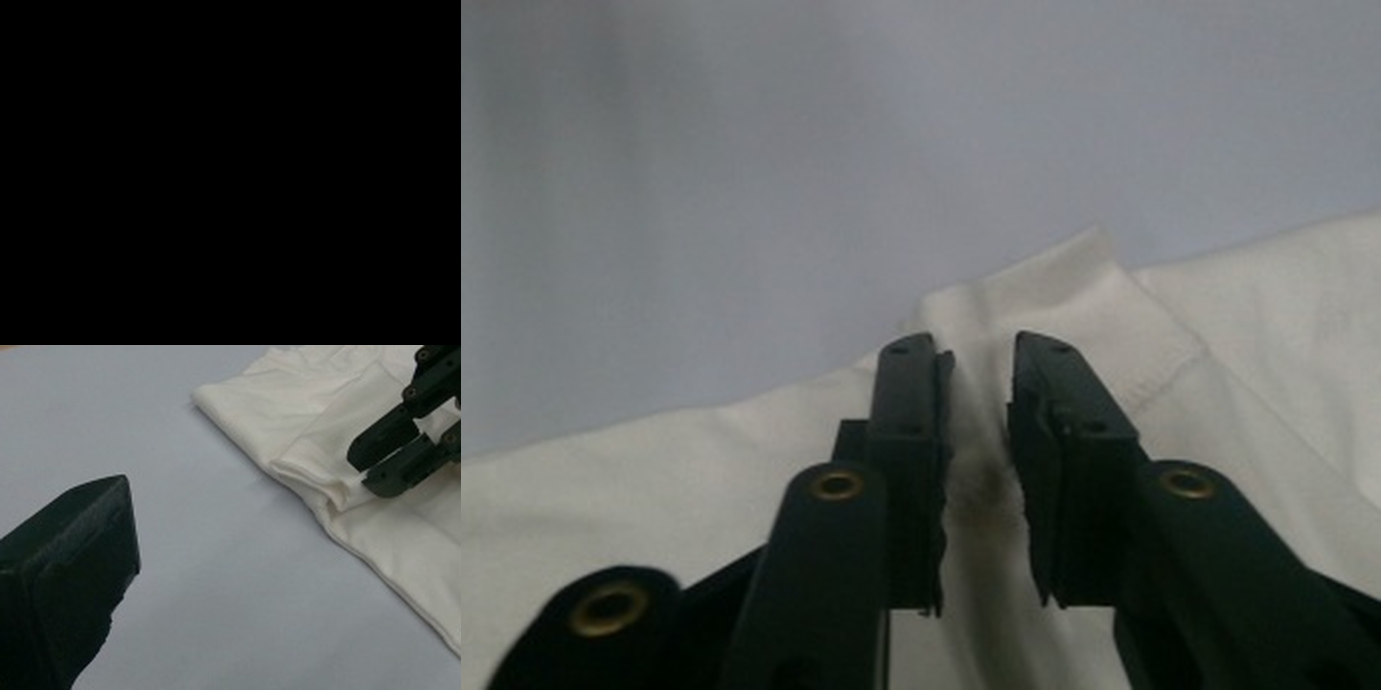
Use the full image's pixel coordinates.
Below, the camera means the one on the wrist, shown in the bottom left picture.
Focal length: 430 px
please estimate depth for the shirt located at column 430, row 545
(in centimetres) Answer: about 22.1 cm
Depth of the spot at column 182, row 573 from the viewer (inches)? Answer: about 8.7 in
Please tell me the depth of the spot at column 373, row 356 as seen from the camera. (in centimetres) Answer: about 33.8 cm
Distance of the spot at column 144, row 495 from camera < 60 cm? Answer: yes
